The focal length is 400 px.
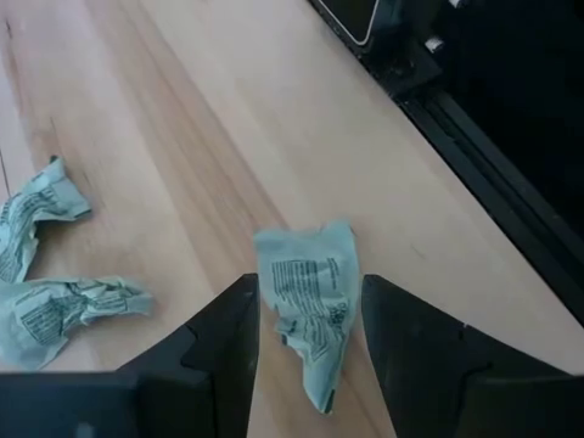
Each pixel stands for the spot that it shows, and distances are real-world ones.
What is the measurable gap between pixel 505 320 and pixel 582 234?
1.71 inches

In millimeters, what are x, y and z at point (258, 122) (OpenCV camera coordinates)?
(-14, -39, 160)

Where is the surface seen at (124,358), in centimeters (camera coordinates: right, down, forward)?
(-5.4, 4.5, 12.3)

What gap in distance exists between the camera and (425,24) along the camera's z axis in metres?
0.143

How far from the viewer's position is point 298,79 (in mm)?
169

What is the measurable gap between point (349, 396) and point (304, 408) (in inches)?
0.55

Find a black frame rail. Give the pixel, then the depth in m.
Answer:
(516, 231), 0.139 m

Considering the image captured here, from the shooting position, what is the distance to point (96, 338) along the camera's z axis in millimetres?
126

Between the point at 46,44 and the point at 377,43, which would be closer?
the point at 377,43

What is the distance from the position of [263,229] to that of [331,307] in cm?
3.7

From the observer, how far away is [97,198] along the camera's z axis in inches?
5.77

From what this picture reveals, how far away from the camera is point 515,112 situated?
0.160 m

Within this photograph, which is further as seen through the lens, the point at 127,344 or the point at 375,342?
the point at 127,344

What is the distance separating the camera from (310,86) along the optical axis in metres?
0.167

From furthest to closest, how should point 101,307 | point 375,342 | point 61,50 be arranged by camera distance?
point 61,50, point 101,307, point 375,342

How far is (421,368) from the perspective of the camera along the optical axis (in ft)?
0.237

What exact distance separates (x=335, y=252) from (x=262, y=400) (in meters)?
0.051

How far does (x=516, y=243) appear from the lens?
5.42 inches
